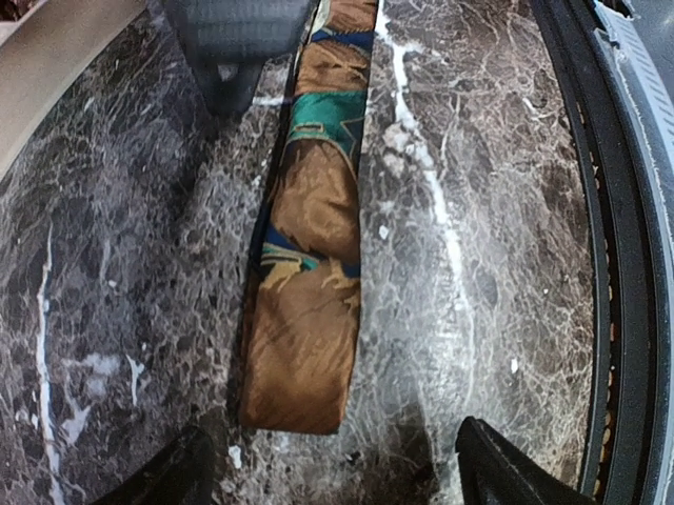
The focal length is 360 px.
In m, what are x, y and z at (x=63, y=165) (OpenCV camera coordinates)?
(-0.128, -0.043, 0.139)

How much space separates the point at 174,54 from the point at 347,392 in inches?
7.19

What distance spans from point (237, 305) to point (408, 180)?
0.082 meters

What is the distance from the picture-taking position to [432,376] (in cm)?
11.8

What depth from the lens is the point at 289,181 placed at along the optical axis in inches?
4.60

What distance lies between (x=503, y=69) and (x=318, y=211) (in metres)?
0.144

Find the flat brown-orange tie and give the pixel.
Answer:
[305,316]

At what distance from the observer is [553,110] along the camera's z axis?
160 millimetres

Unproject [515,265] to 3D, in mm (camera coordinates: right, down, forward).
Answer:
(75, 5, 131)

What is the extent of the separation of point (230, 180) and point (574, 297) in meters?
0.151

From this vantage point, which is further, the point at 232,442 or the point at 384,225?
the point at 384,225

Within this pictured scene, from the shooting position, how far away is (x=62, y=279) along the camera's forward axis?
12.2cm

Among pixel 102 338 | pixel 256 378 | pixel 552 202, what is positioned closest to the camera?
pixel 256 378

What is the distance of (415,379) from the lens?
0.117 m

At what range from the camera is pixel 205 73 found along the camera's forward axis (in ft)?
0.412

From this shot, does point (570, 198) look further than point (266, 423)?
Yes

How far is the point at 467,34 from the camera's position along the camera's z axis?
0.175 meters

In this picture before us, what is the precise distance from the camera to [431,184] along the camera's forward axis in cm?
14.1
